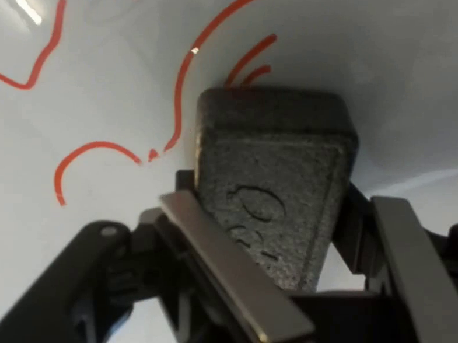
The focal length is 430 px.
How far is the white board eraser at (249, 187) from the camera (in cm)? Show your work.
Physical size ≈ 4.9 cm
Opposite edges: (195, 185), (346, 191)
Size in pixels = sqrt((346 - 195)^2 + (191 - 185)^2) = 151 px
Distance = focal length * physical size / size in pixels = 430 * 4.9 / 151 = 14.0 cm
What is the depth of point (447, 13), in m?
0.135
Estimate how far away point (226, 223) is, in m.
0.148
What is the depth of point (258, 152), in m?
0.133
